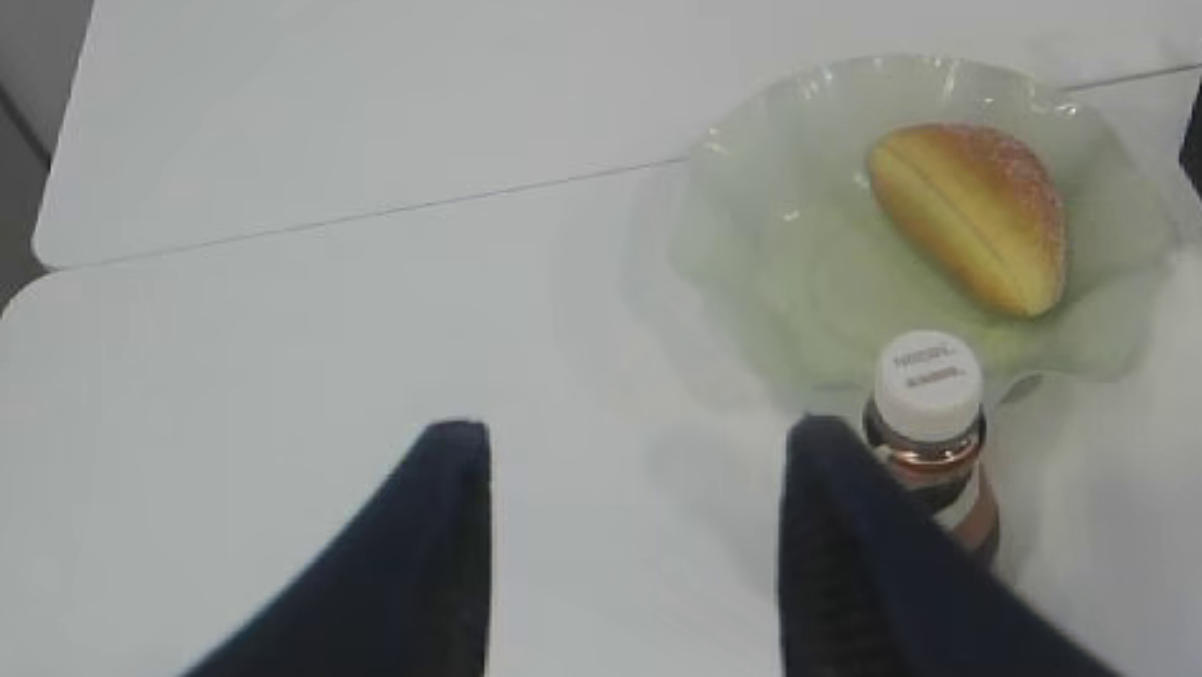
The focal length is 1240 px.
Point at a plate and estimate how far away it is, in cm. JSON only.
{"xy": [787, 244], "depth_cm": 62.0}
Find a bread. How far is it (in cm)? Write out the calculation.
Position in the image: (959, 188)
Opposite edges: (906, 130), (1063, 287)
Size in the image = sqrt((1063 - 906)**2 + (287 - 130)**2) = 222 px
True size ~ 10.2 cm
Distance from the camera = focal length * true size / size in the image = 1240 * 10.2 / 222 = 57.0 cm
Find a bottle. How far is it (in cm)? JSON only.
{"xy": [921, 422], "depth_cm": 37.4}
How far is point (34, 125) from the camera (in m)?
1.405
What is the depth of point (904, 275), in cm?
60.1
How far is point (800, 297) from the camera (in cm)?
60.1
